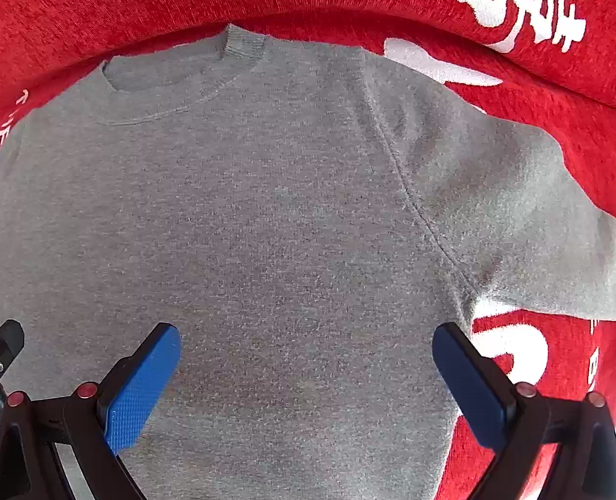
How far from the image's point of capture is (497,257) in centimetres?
17.1

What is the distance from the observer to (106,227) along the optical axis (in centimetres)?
17.1

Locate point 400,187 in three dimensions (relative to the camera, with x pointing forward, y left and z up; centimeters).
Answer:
(18.0, -5.7, 3.8)

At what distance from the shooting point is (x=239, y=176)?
0.179m

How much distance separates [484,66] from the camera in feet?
0.733

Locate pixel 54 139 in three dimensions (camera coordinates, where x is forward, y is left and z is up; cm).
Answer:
(18.4, 22.6, 9.6)

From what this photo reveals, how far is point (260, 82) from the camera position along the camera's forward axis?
0.634ft

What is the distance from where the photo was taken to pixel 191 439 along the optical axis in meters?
0.146

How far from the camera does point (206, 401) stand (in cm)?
15.1

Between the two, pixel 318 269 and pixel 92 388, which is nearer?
pixel 92 388

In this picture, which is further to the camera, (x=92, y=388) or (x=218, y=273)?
(x=218, y=273)

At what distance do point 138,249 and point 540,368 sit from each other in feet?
0.988

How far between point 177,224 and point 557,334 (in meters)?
0.293

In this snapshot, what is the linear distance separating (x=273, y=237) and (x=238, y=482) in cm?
15.6

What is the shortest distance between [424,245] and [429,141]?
75 mm

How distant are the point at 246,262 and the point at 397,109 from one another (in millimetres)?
148

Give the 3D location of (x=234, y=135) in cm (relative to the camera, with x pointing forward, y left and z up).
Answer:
(18.4, 4.8, 7.5)

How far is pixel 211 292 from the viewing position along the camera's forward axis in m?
0.165

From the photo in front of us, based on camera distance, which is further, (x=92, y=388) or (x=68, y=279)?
(x=68, y=279)

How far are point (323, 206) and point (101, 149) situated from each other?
6.85 inches

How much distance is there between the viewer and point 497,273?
6.63 inches
